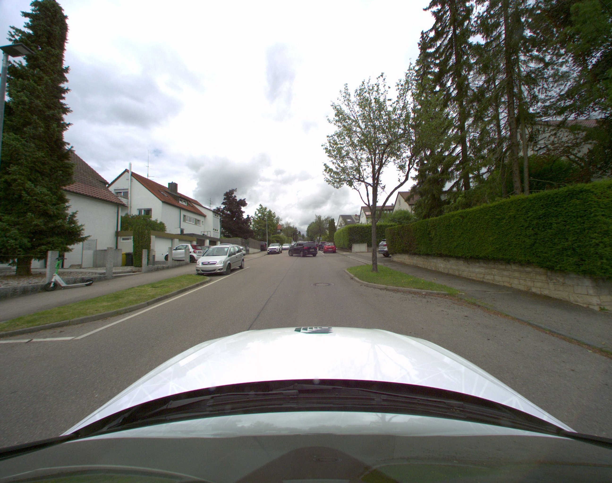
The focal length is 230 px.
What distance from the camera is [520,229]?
19.3 ft

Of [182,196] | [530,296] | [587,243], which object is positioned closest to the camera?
[587,243]

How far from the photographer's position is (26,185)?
871cm

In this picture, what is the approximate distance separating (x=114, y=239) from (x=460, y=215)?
2306 cm

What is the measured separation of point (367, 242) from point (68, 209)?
91.4ft

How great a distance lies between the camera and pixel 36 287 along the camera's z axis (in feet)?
25.4

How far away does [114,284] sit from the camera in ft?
30.9

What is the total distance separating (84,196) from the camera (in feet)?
51.9

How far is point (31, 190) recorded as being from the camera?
359 inches

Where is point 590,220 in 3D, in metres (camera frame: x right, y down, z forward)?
(5.50, -0.38, 4.49)

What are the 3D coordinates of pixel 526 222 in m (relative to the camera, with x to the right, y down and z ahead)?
(5.38, -0.43, 5.69)

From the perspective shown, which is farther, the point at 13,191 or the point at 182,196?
the point at 182,196

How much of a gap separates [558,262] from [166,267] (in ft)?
58.3

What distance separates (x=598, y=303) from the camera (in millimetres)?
4730

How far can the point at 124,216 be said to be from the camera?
23.3 metres

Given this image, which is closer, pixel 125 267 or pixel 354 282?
pixel 354 282

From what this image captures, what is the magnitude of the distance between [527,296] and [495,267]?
181 cm

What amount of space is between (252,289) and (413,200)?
12.8m

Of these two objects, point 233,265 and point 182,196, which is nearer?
point 233,265

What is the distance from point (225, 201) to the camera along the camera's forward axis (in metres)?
47.8

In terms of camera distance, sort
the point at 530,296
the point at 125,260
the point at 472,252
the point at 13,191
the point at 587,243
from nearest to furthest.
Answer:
the point at 587,243
the point at 530,296
the point at 472,252
the point at 13,191
the point at 125,260

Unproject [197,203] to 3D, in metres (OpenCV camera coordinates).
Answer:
(-21.76, -7.01, 44.39)

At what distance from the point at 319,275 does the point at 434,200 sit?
27.3 feet
